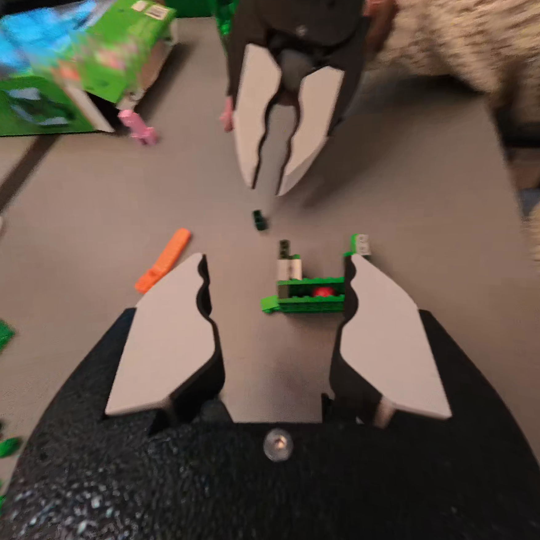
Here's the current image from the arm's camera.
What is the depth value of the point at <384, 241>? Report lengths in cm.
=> Approx. 21cm
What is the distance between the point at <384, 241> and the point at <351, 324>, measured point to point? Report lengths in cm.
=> Approx. 15cm
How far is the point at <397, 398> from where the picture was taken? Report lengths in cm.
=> Approx. 6cm
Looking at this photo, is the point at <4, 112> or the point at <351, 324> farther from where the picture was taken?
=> The point at <4, 112>
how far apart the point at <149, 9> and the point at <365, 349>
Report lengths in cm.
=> Approx. 56cm
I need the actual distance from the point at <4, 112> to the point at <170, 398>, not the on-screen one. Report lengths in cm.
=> Approx. 54cm
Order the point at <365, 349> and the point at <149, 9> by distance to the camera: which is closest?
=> The point at <365, 349>
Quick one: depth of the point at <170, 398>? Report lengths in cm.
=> Approx. 6cm
